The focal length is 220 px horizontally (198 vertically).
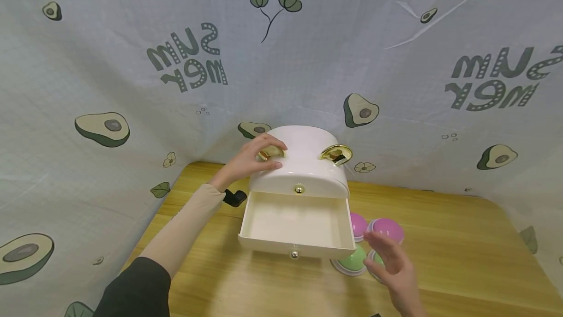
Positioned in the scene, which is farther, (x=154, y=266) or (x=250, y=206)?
(x=250, y=206)

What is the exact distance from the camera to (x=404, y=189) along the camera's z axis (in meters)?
0.700

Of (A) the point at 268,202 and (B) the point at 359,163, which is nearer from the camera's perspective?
(A) the point at 268,202

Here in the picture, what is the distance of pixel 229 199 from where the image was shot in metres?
0.415

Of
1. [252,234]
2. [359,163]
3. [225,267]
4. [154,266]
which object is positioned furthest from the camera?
[359,163]

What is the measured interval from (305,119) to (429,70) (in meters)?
0.266

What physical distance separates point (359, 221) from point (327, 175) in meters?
0.226

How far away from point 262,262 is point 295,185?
0.248 metres

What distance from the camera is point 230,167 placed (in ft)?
1.318

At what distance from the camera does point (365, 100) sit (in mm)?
477

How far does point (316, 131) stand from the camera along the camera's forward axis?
53.8 cm

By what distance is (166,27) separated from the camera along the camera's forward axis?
1.206 feet

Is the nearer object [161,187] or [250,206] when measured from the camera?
[250,206]

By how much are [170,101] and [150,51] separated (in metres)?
0.120

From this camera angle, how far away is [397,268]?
38.8 centimetres

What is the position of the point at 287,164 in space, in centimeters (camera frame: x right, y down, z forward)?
(1.4, 1.6, 51.4)

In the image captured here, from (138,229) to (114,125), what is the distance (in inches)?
12.16

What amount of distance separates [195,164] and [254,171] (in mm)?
413

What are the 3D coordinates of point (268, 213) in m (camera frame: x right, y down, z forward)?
(-0.032, 0.144, 0.511)

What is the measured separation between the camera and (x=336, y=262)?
0.524m

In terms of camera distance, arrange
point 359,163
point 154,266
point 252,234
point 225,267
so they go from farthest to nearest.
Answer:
point 359,163, point 225,267, point 252,234, point 154,266

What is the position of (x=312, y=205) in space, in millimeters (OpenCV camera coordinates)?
(77, 127, 538)

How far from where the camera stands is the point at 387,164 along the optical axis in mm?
628
